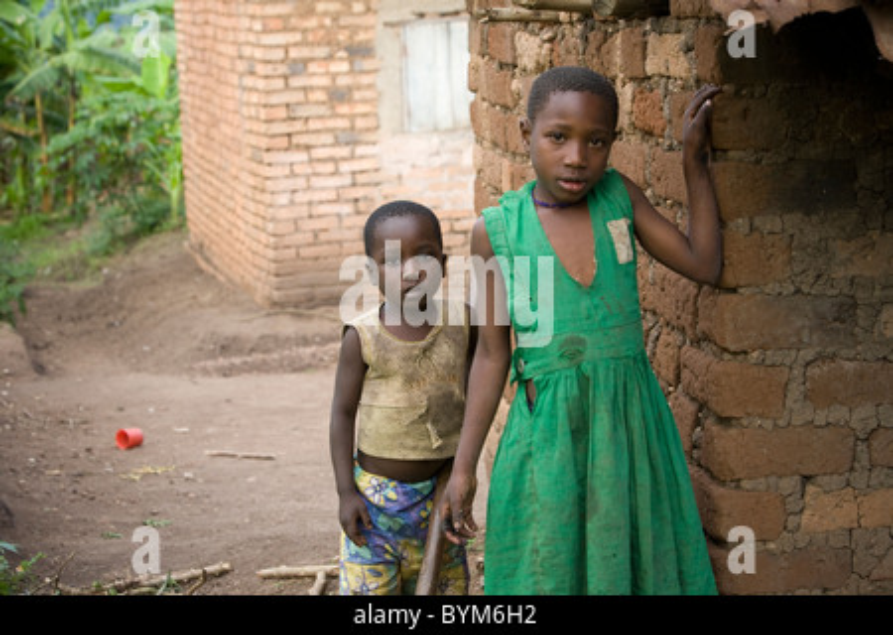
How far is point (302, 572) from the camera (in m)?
4.395
